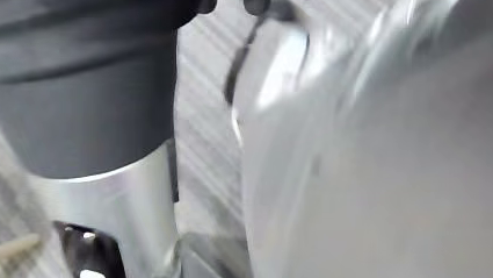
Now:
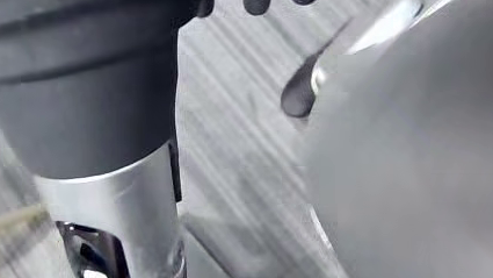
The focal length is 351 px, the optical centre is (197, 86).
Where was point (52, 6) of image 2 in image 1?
moved
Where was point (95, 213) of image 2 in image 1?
moved
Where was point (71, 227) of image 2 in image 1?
on the gripper
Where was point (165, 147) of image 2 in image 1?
on the gripper
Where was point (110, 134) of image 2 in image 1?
on the gripper
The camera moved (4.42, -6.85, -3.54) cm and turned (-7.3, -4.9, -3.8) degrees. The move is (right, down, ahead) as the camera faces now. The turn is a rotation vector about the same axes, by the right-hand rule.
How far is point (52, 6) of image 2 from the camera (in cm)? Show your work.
Match in image 1: it moved, so can't triangulate
Depth ≈ 5.3 cm
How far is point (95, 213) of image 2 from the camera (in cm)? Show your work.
Match in image 1: it moved, so can't triangulate
Depth ≈ 6.5 cm
